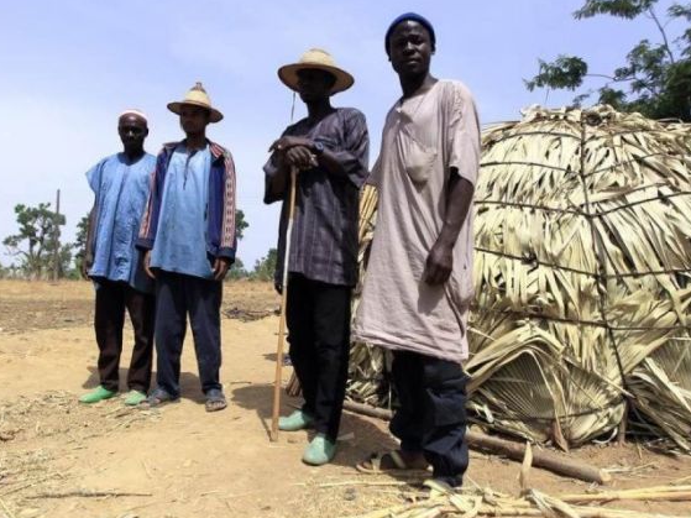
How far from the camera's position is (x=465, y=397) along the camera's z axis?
8.22ft

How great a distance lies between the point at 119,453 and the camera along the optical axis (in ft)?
9.90

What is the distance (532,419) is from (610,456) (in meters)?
0.40

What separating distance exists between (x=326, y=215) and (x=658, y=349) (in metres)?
1.84

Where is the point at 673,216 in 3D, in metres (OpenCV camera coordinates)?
(1.73, -0.22, 3.33)

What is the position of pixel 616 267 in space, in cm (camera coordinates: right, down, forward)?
(140, 4, 326)

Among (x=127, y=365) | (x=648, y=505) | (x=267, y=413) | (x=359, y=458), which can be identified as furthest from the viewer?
(x=127, y=365)

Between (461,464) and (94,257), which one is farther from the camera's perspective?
(94,257)

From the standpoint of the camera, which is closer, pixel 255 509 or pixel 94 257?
pixel 255 509

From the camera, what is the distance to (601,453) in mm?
3172

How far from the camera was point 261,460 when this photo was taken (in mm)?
2891

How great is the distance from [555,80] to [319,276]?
11.4 metres

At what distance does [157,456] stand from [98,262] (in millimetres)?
1571

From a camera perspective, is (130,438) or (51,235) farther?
(51,235)

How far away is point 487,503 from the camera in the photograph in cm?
216

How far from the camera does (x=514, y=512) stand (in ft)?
6.89

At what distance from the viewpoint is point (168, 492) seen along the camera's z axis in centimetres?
256

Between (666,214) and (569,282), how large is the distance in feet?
2.16

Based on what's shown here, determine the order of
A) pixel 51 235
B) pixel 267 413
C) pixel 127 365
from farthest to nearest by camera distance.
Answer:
pixel 51 235, pixel 127 365, pixel 267 413

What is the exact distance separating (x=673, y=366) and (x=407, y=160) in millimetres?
1846

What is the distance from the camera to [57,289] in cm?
1566

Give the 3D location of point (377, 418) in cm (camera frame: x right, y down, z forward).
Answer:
(19, 93, 361)

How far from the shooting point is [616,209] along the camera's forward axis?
3.36 metres
